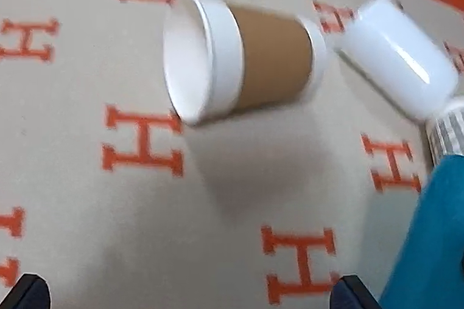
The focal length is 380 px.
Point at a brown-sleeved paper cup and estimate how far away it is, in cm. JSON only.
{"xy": [232, 58], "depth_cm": 17.8}
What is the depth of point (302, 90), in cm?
21.7
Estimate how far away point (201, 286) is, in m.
0.184
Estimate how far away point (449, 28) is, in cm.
34.9
